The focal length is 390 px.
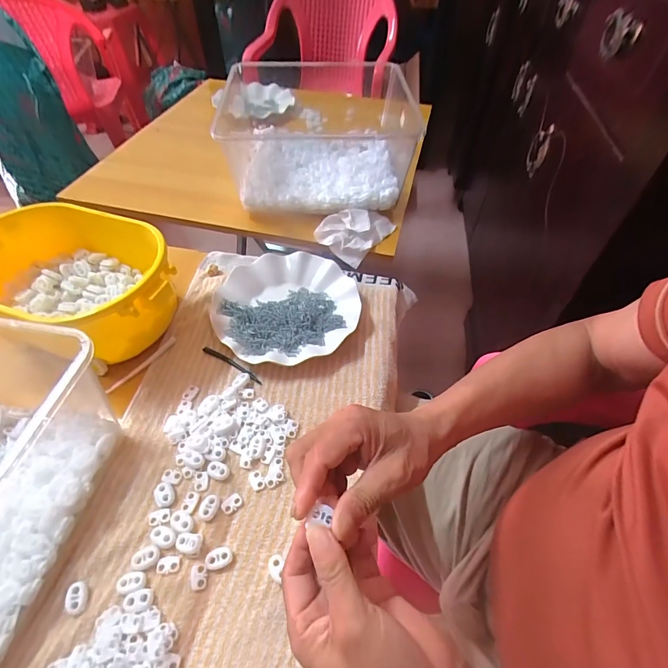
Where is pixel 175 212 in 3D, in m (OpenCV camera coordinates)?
(-0.266, -0.204, 0.655)

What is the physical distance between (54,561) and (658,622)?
419 mm

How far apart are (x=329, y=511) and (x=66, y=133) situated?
133.8 cm

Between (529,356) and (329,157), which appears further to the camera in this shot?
(329,157)

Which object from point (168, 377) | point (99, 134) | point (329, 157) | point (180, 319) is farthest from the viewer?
point (99, 134)

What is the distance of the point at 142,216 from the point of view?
2.169ft

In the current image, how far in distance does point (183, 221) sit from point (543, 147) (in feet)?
2.04

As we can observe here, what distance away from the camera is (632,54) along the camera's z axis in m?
0.43

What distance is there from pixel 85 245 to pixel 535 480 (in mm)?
606

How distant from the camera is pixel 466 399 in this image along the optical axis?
1.144ft

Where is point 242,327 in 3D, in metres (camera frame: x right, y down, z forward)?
(-0.111, -0.008, 0.472)

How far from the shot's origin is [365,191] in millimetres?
634

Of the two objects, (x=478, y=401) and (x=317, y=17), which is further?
(x=317, y=17)

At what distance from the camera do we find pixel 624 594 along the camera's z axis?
0.765ft

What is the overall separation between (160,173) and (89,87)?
1.01 metres

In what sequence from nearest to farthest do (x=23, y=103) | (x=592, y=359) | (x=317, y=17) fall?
(x=592, y=359)
(x=23, y=103)
(x=317, y=17)

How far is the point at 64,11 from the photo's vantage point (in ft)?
3.53

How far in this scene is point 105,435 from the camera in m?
0.37

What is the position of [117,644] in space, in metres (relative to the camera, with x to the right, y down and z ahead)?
(-0.163, 0.233, 0.292)

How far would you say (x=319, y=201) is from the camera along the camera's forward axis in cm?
63.7

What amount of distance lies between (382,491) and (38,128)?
1381mm

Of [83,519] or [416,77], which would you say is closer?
[83,519]

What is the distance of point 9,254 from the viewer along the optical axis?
19.28 inches
